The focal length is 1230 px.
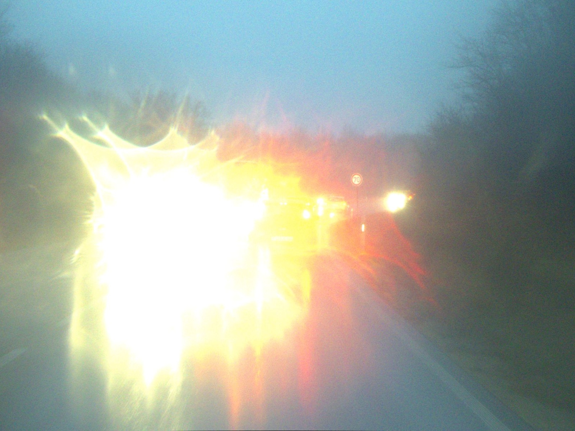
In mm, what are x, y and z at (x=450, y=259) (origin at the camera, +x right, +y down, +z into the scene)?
(4034, 1071, 30594)

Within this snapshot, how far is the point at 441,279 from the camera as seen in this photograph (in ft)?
72.5

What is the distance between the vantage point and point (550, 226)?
2928 cm

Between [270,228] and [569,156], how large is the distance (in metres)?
7.65

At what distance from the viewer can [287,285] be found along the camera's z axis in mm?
28700

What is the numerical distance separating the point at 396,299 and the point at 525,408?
30.6 feet

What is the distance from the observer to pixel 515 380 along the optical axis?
10.5 m

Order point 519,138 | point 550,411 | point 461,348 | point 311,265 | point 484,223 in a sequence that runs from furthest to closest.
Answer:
point 484,223, point 519,138, point 311,265, point 461,348, point 550,411

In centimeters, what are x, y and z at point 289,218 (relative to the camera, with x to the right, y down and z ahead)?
(3, 6, 2876)

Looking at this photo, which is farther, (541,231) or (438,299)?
(541,231)

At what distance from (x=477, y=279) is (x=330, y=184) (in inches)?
2086

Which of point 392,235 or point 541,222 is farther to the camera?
point 392,235

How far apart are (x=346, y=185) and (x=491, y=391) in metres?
63.4

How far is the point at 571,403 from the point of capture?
9342mm

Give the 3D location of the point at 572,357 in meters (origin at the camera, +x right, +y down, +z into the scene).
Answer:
(2.58, 1.28, 11.21)

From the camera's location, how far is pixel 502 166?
125ft

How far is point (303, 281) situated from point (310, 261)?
19.6 inches

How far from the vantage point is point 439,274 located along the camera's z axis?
2180 cm

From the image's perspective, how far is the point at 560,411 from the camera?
9092 mm

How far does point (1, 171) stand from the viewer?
14.4 meters

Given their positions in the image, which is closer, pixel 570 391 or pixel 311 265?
pixel 570 391

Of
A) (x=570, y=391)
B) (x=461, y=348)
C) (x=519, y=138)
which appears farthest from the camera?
(x=519, y=138)

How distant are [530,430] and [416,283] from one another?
44.0ft
